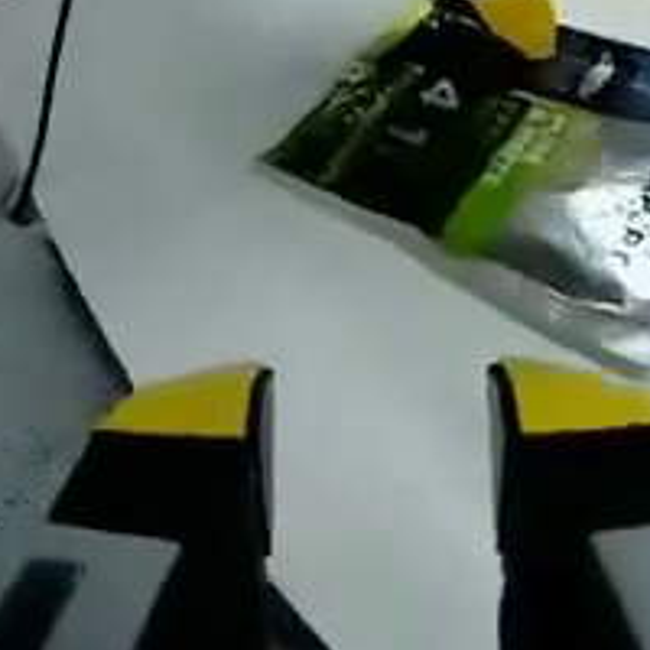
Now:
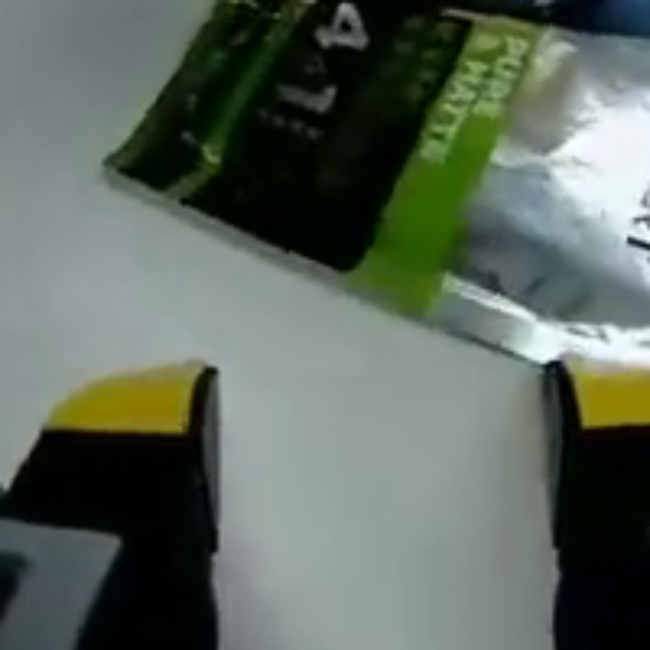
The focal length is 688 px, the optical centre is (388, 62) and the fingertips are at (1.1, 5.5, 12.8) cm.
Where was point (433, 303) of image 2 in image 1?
[482, 278]
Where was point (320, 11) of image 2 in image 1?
[425, 80]
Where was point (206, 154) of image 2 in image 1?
[332, 163]
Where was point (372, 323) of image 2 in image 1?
[440, 287]
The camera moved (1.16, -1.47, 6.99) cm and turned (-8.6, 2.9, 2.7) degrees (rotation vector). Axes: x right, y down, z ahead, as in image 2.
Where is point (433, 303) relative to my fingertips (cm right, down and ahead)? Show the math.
Match in image 1: (482, 278)
Lens distortion: small
With the camera's turn undone = (482, 278) rotated by (8.6, -2.9, -2.7) degrees = (451, 164)
Parallax in y = 164 - 303 = -139 px
Pixels from centre = 164 - 62 = 102 px
Depth = (focal length × move down - pixels from centre × move ahead) / parallax = (688 × (-1.47) - 102 × 6.99) / (-139) = (-1011.36 - 712.98) / (-139) = -1724.34 / (-139) = 12.4 cm
Right of the camera ≈ 0.9 cm
Down from the camera ≈ 4.6 cm
From the fingertips = (right, down, depth) - fingertips = (0.9, 4.6, 12.4) - (1.1, 5.5, 12.8) = (-0.2, -0.9, -0.4) cm
Between the fingers? yes
